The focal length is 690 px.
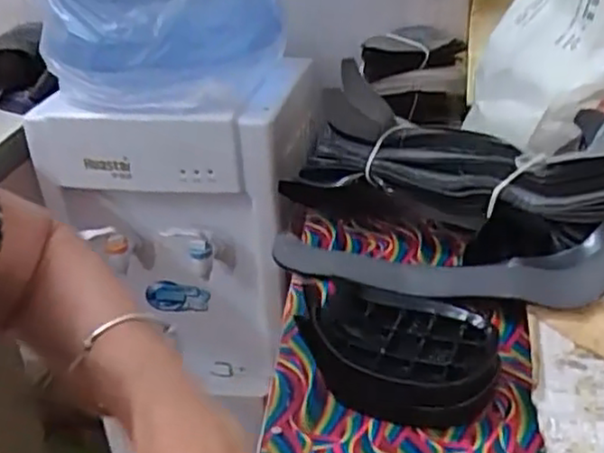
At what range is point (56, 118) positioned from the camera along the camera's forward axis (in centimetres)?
76.6

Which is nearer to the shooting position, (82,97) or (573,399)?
(573,399)

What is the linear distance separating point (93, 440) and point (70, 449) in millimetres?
46

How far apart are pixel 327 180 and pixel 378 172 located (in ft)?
0.174

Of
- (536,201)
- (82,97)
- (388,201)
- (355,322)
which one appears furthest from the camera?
(82,97)

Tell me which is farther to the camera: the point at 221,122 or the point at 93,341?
the point at 221,122

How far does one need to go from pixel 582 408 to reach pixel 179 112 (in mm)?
465

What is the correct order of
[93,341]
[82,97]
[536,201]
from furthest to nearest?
[82,97] → [536,201] → [93,341]

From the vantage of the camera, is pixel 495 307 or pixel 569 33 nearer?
pixel 495 307

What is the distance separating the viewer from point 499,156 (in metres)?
0.593

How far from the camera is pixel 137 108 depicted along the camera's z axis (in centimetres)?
72.1

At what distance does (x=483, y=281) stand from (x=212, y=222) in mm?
344

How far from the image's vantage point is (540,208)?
0.562 metres

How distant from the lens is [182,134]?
0.710 meters

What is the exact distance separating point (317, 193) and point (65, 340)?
0.346m

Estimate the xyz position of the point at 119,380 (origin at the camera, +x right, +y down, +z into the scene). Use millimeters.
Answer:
(-83, 70, 315)

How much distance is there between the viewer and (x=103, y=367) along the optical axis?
1.084 feet

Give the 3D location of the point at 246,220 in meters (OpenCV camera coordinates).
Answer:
(-0.061, -0.007, 0.770)

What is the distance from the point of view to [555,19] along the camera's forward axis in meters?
0.668

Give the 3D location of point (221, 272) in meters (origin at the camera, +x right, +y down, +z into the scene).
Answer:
(-0.097, 0.055, 0.837)

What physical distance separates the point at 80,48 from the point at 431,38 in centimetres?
46.3

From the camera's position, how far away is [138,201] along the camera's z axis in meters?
0.794

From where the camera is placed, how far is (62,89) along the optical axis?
30.01 inches
